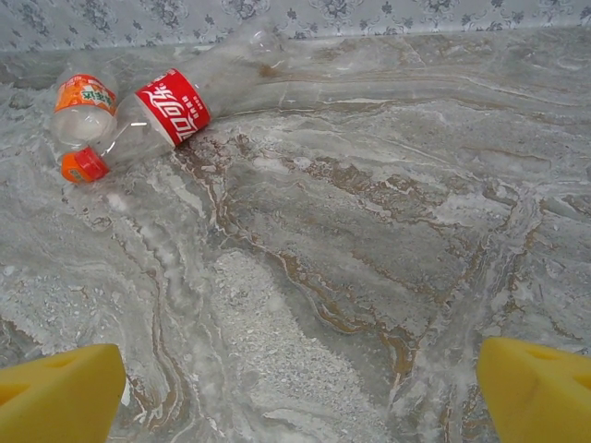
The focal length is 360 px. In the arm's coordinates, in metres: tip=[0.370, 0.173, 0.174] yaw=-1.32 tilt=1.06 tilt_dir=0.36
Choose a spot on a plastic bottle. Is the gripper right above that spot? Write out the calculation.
Plastic bottle: at (196, 92)
Going straight down, the gripper lands at: (350, 421)
Gap right in the picture ≈ -0.114 m
Gap up in the picture ≈ 0.275 m
Picture right, in the arm's axes = (cos(yaw), sin(yaw)) = (cos(-1.32), sin(-1.32)) = (0.248, -0.969)
Picture up, in the arm's axes = (-sin(yaw), cos(yaw)) = (0.969, 0.248)
Move = gap right × picture right + gap up × picture up = -0.114 × (0.248, -0.969) + 0.275 × (0.969, 0.248) = (0.238, 0.179) m
New position = tip + move = (0.370, 0.173) + (0.238, 0.179) = (0.608, 0.352) m
Length of the move = √(0.238² + 0.179²) = 0.298 m
Lined up (within 0.02 m)? 0.298 ≥ 0.02, so no
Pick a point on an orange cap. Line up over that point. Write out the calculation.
Orange cap: at (83, 166)
Going straight down, the gripper lands at: (350, 421)
Gap right in the picture ≈ -0.220 m
Gap up in the picture ≈ 0.209 m
Picture right, in the arm's axes = (cos(yaw), sin(yaw)) = (cos(-1.32), sin(-1.32)) = (0.248, -0.969)
Picture up, in the arm's axes = (-sin(yaw), cos(yaw)) = (0.969, 0.248)
Move = gap right × picture right + gap up × picture up = -0.220 × (0.248, -0.969) + 0.209 × (0.969, 0.248) = (0.148, 0.265) m
New position = tip + move = (0.370, 0.173) + (0.148, 0.265) = (0.518, 0.438) m
Length of the move = √(0.148² + 0.265²) = 0.304 m
Lined up to begin with (within 0.02 m)? 0.304 ≥ 0.02, so no
